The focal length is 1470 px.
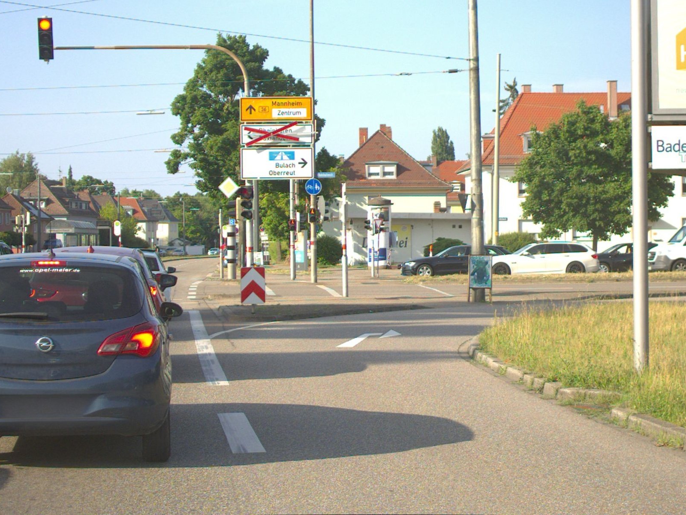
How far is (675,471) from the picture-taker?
34.3 ft

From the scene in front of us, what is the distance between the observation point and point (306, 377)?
17458 mm

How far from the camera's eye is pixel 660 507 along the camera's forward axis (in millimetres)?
8958

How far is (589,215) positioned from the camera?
7959 centimetres

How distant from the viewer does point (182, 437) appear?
472 inches

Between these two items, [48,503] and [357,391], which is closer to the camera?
[48,503]

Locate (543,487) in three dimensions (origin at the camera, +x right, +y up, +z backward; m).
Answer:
(1.33, -1.52, -9.76)

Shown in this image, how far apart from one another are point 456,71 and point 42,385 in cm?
3042

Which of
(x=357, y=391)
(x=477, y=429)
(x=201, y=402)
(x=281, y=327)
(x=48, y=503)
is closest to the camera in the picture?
(x=48, y=503)

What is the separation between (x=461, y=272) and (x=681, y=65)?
3964cm

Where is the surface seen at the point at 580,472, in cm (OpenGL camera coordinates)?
(166, -150, -1027)

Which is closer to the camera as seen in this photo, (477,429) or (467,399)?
(477,429)

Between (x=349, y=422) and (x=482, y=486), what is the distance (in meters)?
3.53

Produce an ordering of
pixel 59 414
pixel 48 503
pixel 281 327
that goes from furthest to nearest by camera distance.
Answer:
pixel 281 327 > pixel 59 414 > pixel 48 503

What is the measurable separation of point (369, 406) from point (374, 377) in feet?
10.2

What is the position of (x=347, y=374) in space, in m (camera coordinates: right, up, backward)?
(0.05, -1.41, -17.81)

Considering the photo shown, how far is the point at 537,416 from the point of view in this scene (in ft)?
45.3

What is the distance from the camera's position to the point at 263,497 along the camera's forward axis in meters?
9.09

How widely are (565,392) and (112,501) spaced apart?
290 inches

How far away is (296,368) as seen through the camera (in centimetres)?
1875

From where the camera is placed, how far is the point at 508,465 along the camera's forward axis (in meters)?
10.6

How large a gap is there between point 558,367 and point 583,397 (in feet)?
5.36

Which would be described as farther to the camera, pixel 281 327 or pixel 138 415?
pixel 281 327
